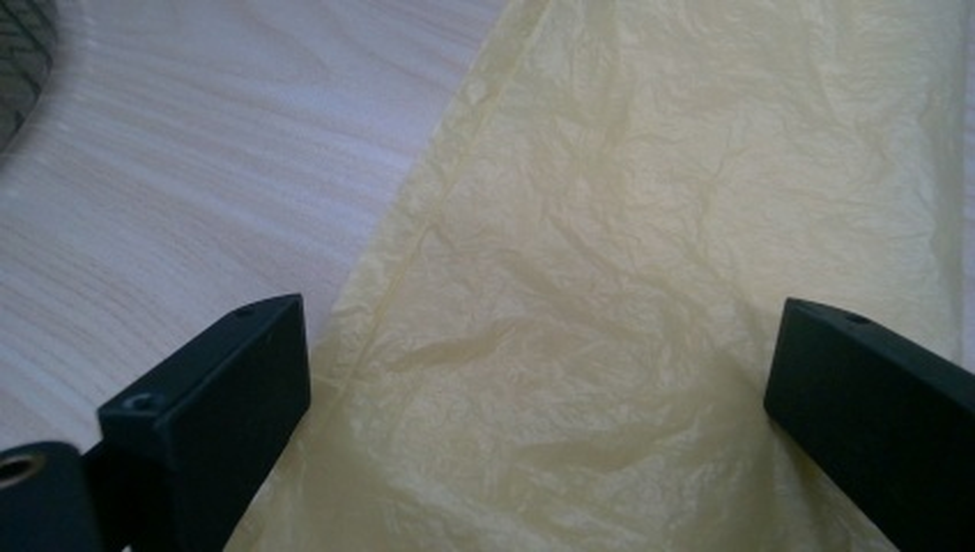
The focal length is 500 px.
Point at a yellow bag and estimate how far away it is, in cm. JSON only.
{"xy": [645, 254], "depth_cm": 11.4}
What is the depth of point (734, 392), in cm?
10.2
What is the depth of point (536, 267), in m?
0.113
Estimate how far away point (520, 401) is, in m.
0.102
